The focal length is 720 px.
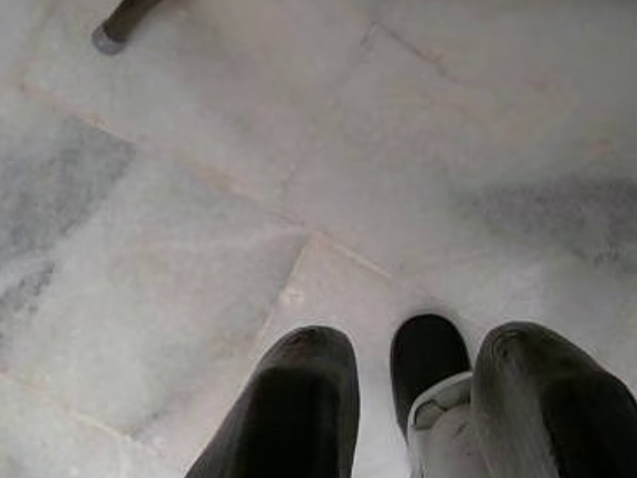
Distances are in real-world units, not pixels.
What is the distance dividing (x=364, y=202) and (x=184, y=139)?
0.180 m

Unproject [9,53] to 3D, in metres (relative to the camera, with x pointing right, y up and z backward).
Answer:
(-0.295, 0.176, -0.719)

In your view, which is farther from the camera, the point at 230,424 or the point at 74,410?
the point at 74,410

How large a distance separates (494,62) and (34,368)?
0.518 metres

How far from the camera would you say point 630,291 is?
24.49 inches

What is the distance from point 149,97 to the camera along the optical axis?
27.35 inches

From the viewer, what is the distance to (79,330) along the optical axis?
685 millimetres

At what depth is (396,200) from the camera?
655 millimetres

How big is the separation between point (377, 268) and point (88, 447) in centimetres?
32.1

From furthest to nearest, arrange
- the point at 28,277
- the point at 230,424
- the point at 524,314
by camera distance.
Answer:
the point at 28,277 → the point at 524,314 → the point at 230,424

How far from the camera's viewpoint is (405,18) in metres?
0.668

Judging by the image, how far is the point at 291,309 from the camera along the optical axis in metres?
0.659

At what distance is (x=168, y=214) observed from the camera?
682 mm

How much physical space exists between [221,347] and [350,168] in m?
0.204

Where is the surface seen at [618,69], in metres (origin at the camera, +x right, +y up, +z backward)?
(0.272, 0.153, -0.640)

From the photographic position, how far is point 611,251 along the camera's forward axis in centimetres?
62.7

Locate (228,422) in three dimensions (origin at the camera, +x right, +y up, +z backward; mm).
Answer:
(-10, -20, -75)

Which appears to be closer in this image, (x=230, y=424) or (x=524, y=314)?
(x=230, y=424)

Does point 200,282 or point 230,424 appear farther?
point 200,282

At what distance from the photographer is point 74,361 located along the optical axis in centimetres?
68.4

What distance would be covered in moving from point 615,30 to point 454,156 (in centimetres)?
18.4

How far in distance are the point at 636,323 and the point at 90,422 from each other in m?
0.515

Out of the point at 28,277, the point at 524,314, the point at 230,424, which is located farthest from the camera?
the point at 28,277
